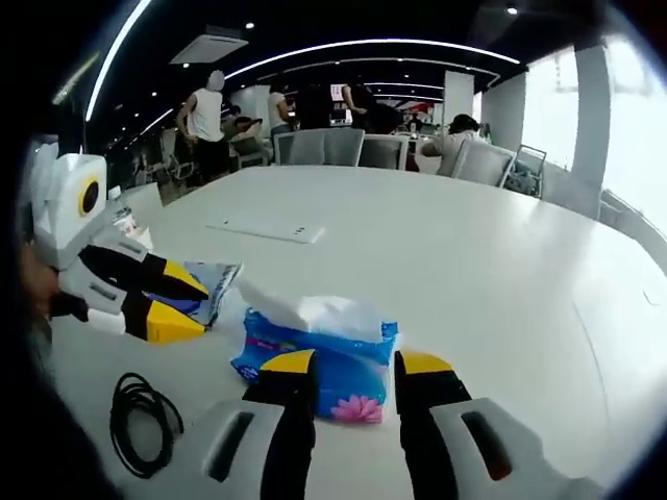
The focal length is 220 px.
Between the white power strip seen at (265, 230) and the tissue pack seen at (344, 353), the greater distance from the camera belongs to the white power strip.
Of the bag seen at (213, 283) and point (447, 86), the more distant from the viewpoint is point (447, 86).
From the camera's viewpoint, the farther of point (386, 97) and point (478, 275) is point (386, 97).
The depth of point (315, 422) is 14 centimeters.
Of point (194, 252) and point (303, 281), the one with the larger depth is point (194, 252).
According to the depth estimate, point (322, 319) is 15 centimeters from the camera.
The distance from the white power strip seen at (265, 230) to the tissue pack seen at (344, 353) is 34 centimeters.
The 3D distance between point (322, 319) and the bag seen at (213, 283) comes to 20 centimeters.
